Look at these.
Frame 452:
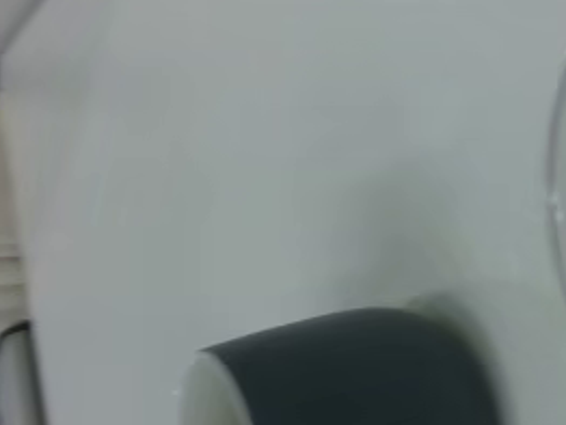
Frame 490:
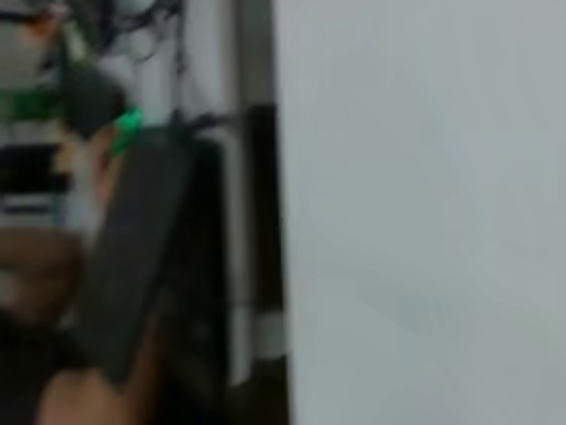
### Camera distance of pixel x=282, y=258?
1361 mm

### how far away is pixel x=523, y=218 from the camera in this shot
534 mm

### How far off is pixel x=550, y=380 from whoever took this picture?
519 mm

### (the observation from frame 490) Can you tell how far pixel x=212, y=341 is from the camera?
1383 mm

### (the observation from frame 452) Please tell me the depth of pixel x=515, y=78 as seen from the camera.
408 mm

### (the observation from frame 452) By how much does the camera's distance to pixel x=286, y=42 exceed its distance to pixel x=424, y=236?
92 mm

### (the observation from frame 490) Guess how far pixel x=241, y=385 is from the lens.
1372 mm

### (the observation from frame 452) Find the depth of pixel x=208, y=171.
664 mm

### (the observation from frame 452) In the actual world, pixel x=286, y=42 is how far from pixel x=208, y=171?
121 mm

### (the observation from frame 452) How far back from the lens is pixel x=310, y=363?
409 mm

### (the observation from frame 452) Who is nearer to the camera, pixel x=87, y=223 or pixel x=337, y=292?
pixel x=337, y=292

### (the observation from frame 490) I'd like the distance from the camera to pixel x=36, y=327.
2352 mm

